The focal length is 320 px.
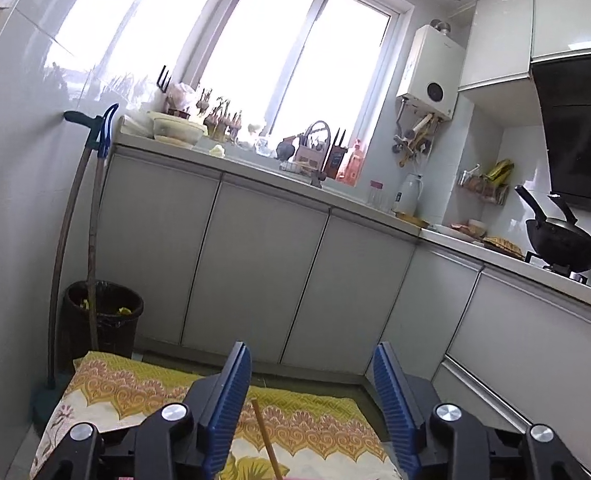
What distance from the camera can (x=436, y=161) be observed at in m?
1.737

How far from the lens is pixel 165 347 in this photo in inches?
44.40

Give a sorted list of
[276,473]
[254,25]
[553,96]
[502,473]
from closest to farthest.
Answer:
[502,473] → [276,473] → [553,96] → [254,25]

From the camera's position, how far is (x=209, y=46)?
1569 mm

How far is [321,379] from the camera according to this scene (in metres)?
1.325

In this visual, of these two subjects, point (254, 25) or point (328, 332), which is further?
point (254, 25)

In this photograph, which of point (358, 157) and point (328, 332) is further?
point (358, 157)

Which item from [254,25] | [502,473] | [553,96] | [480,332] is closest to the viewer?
[502,473]

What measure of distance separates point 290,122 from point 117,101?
1.084 m

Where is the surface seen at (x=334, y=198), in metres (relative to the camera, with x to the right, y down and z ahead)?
(0.141, -0.151, 1.166)

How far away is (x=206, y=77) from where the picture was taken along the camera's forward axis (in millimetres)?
1621

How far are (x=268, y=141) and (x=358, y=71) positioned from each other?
2.413ft

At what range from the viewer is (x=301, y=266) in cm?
119.2

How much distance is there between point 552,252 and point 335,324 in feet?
2.896

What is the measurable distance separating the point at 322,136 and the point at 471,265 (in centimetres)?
109.0

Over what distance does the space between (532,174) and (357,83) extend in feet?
3.742

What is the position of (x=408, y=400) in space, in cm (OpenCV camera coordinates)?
(3.2, 4.6, 8.2)

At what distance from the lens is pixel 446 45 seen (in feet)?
5.095

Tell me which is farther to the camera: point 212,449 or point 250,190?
point 250,190

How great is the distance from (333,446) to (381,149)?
5.230ft

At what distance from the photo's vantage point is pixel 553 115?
0.976 metres

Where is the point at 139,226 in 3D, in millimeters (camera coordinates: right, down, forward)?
(-537, -55, 1026)

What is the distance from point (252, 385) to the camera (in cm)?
118.4
